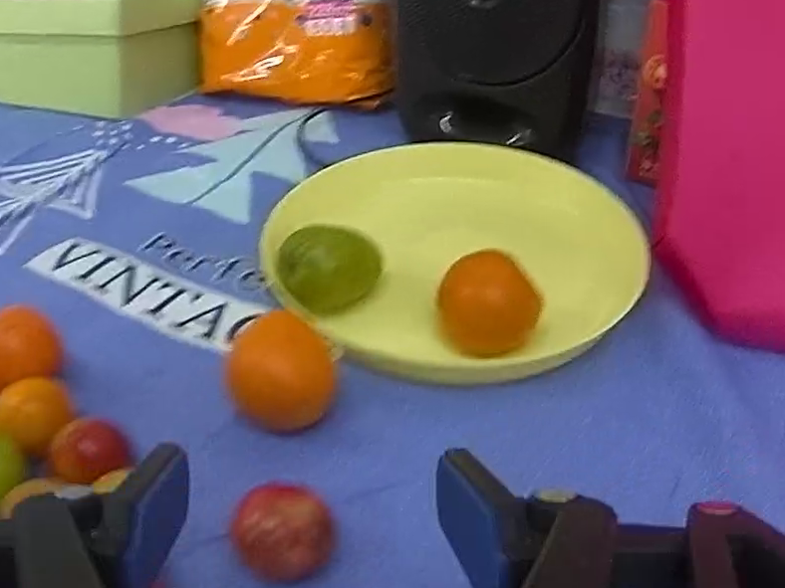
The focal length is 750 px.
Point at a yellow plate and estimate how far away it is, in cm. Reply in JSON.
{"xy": [436, 201], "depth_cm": 40.7}
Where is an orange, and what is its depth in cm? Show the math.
Position in the image: (491, 304)
Edges: (454, 263), (516, 348)
Apparent span = √((516 - 454)² + (348 - 263)²) = 105 px
Physical span ≈ 4.2 cm
Depth = focal length · physical span / apparent span = 750 · 4.2 / 105 = 30.0 cm
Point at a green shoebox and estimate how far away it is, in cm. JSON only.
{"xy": [110, 54], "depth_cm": 50.2}
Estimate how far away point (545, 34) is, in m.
0.39
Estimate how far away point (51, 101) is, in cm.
55.2
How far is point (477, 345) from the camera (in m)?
0.29
